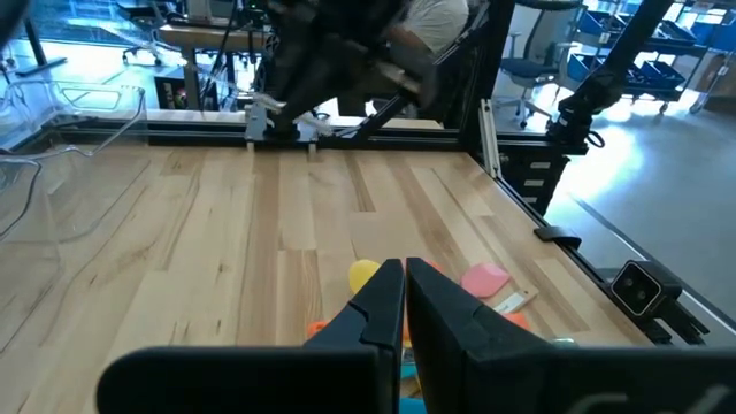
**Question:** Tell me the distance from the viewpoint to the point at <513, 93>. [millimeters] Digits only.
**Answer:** 3594

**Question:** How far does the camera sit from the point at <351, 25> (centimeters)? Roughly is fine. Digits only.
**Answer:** 29

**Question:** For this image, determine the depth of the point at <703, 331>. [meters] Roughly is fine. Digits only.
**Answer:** 0.33

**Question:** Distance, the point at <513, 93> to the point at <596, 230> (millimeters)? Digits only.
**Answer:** 1900

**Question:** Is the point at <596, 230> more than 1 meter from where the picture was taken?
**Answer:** Yep

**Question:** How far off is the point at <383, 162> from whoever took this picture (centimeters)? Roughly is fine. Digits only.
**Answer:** 66

